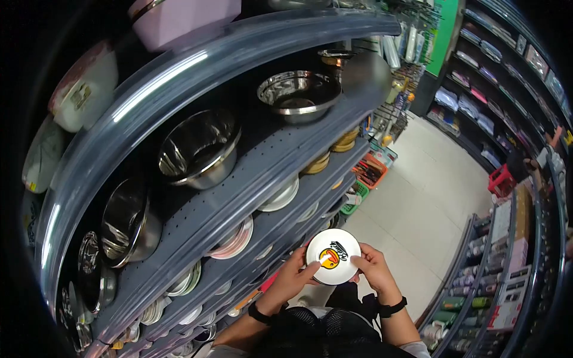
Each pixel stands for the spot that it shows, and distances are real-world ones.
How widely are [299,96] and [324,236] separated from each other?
0.345 metres

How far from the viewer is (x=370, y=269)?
1.111 feet

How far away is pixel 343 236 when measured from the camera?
1.362 ft

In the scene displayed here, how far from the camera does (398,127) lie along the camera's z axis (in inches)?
52.09

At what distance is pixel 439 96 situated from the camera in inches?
77.11

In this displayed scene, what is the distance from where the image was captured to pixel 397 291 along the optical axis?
1.060 ft

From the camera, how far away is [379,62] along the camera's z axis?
46.0 cm

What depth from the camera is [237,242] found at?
1.451 ft

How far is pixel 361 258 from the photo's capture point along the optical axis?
38.5cm

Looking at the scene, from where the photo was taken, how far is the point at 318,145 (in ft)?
1.285

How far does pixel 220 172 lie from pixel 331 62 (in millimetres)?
386

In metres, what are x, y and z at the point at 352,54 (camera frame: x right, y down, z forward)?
(0.155, -0.400, 0.434)

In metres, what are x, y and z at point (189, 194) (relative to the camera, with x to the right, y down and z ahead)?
(-0.224, 0.017, 0.319)

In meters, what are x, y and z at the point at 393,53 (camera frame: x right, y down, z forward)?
(0.347, -0.500, 0.490)

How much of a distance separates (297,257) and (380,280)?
0.622 feet
